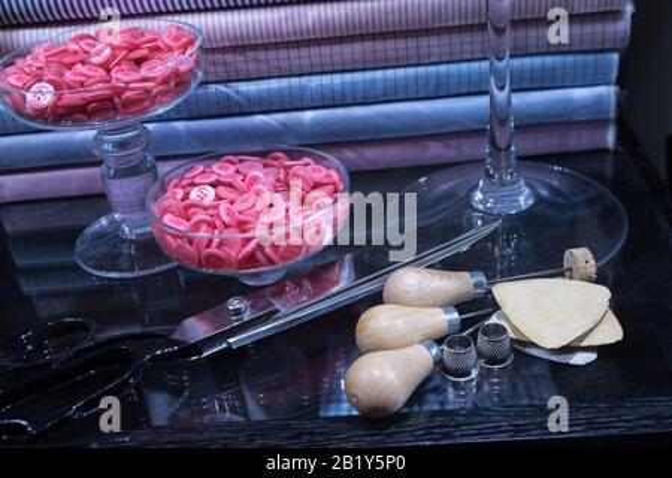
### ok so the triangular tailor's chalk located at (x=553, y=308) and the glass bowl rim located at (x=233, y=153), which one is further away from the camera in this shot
The glass bowl rim.

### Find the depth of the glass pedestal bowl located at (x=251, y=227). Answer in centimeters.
About 72.1 cm.

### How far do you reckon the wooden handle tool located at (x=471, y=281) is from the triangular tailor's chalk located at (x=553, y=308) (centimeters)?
About 4.8 cm.

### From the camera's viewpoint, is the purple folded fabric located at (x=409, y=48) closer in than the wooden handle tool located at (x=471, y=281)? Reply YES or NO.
NO.

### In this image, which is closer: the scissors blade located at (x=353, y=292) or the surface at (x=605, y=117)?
The scissors blade located at (x=353, y=292).

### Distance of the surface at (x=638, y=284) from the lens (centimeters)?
About 73.9 cm.

